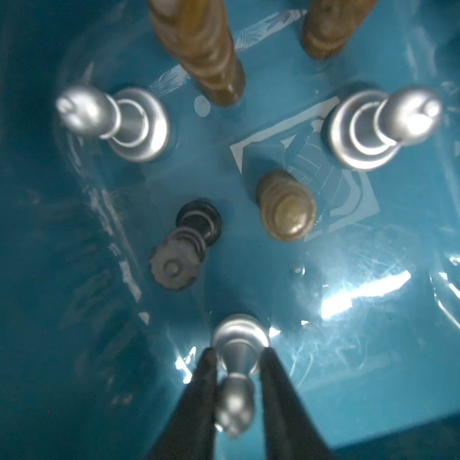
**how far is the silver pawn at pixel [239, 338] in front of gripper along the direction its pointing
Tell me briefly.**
Looks like 6 mm.

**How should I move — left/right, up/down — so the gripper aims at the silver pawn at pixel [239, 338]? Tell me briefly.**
The offset is 1 mm left and 5 mm up.

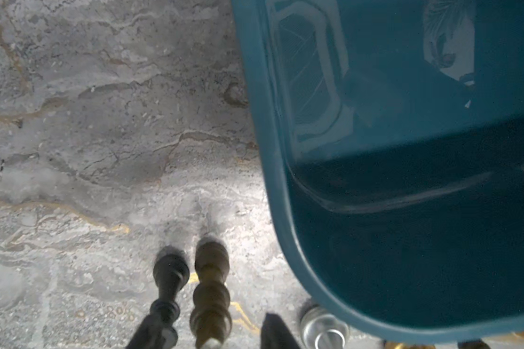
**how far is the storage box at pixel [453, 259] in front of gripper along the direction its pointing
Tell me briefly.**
Looks like 25 mm.

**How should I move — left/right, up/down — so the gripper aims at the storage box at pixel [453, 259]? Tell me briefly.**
The offset is 87 mm right and 4 mm up.

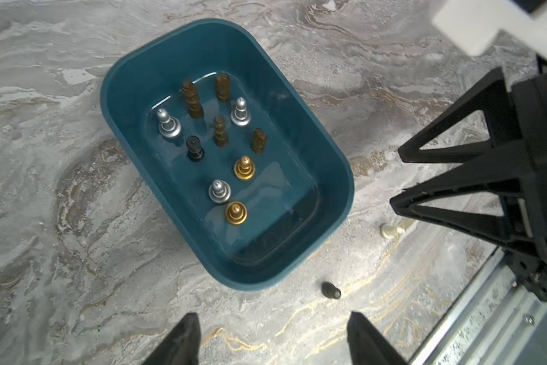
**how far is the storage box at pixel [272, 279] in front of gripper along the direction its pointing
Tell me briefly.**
Looks like 86 mm.

